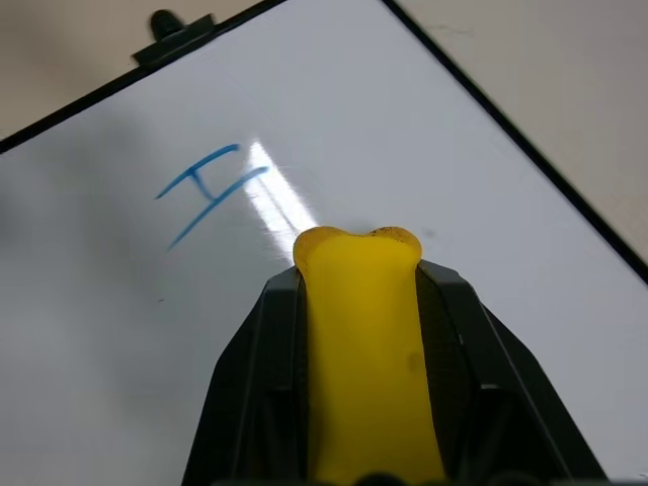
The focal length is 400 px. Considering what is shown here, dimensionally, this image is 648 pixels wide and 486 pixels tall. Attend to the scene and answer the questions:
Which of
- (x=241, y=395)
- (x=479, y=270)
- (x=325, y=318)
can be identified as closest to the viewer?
(x=241, y=395)

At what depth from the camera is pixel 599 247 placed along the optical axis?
0.12 metres

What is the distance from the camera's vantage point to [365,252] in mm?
96

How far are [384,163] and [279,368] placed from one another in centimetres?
8.8

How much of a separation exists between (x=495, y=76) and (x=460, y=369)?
123mm

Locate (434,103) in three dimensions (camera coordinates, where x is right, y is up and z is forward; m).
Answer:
(0.041, 0.049, 0.140)

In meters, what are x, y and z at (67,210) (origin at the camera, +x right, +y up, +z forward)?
(-0.083, 0.011, 0.131)

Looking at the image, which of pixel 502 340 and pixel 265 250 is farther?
pixel 265 250

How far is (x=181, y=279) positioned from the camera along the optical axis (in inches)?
4.88

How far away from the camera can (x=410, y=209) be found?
0.13 metres

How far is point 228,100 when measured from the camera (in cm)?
14.2

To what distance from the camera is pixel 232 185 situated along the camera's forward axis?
0.436 feet

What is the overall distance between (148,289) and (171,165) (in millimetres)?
42

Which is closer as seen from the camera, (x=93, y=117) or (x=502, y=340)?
(x=502, y=340)

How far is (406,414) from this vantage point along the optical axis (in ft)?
0.27

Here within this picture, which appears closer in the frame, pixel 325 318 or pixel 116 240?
pixel 325 318

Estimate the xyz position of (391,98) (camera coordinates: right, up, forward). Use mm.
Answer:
(26, 51, 141)

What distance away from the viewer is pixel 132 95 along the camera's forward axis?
143mm

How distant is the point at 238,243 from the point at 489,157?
0.09 metres

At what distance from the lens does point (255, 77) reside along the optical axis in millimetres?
144

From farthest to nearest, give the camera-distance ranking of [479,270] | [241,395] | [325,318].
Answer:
[479,270]
[325,318]
[241,395]
